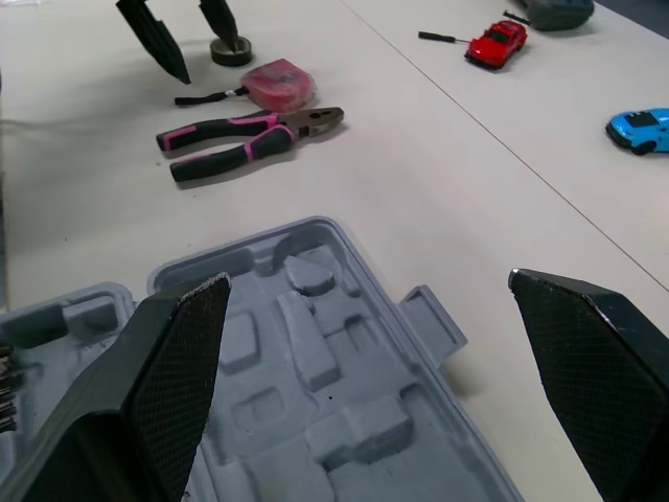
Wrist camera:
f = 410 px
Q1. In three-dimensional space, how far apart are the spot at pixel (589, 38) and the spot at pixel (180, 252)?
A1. About 0.578 metres

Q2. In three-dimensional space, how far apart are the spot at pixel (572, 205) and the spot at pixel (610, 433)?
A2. About 0.306 metres

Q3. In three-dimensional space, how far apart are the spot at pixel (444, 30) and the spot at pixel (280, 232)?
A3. About 0.399 metres

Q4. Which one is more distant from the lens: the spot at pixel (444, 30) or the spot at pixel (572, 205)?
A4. The spot at pixel (444, 30)

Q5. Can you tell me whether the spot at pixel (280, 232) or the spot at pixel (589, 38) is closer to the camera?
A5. The spot at pixel (280, 232)

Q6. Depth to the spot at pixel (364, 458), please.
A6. About 0.192 metres

